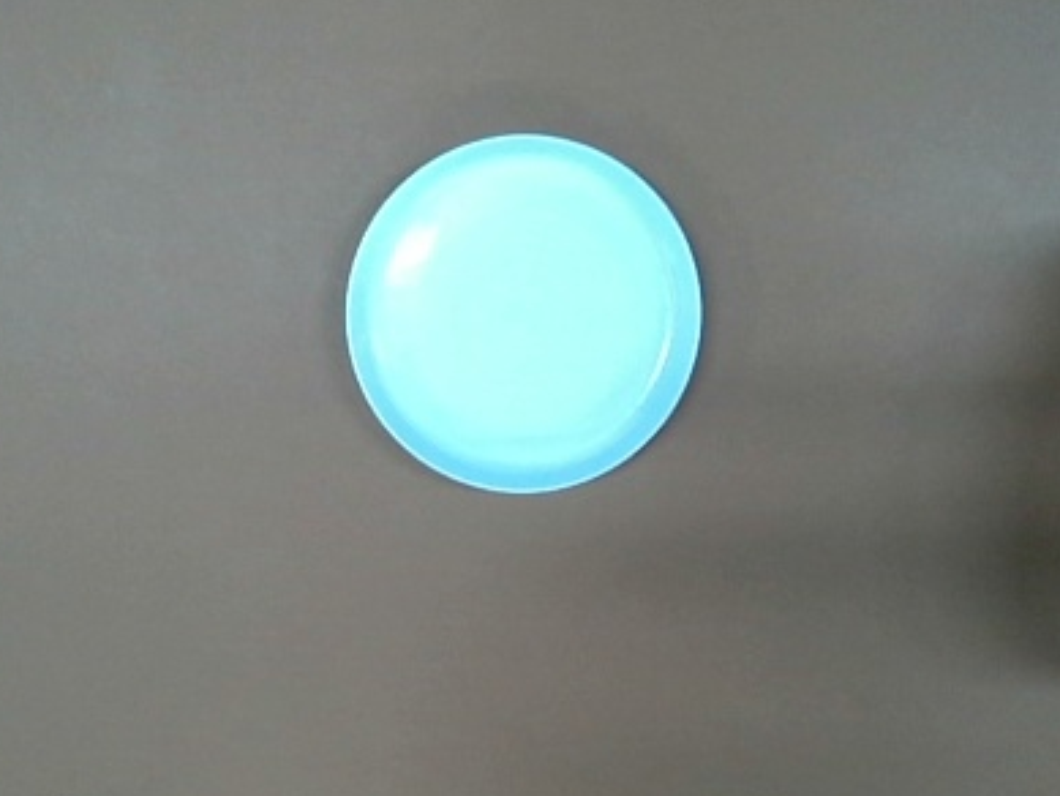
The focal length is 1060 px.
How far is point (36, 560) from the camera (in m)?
0.60
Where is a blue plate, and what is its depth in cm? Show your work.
Pixel: (521, 282)
Endpoints: (467, 483), (580, 145)
Size in the image = sqrt((580 - 467)**2 + (483 - 145)**2) = 356 px
Real size ~ 18.5 cm
Depth = focal length * real size / size in the image = 1060 * 18.5 / 356 = 55.1 cm
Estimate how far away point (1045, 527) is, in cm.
58.1
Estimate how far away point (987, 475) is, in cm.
57.7
